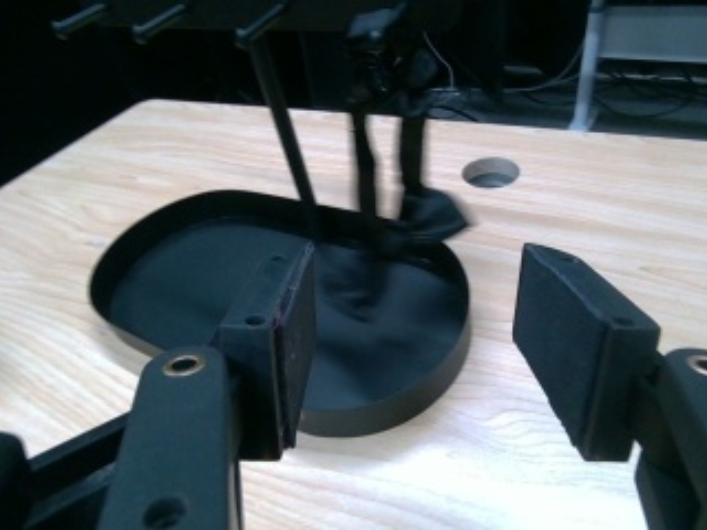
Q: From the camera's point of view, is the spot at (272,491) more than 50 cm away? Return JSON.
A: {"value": false}
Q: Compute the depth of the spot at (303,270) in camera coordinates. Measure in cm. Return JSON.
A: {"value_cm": 9.5}
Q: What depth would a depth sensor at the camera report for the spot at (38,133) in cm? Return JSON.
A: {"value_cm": 112.0}
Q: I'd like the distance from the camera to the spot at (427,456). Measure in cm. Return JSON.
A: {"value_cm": 24.4}
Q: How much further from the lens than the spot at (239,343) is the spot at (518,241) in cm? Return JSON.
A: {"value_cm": 27.3}
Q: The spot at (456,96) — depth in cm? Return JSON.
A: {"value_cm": 188.5}
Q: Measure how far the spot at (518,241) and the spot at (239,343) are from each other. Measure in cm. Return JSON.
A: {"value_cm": 30.7}
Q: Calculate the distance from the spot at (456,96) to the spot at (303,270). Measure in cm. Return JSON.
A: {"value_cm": 195.8}
